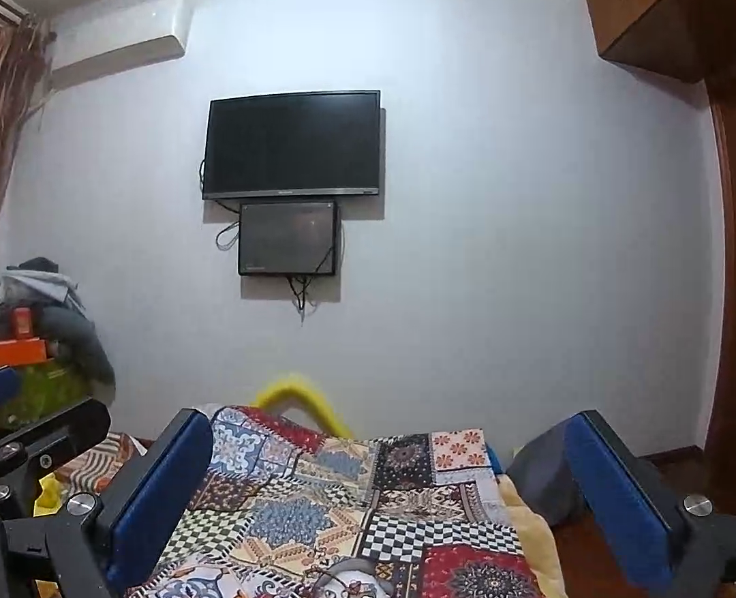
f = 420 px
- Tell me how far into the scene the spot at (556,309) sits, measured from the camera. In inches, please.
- Close to 64.6 in.
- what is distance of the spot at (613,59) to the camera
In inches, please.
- 60.9 in or so.
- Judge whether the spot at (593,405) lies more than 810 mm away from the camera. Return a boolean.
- True
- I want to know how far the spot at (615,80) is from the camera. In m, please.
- The camera is 1.572 m from the spot at (615,80).
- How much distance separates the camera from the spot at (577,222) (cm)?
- 161.9 cm from the camera.
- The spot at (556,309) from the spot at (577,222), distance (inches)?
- About 15.2 in.
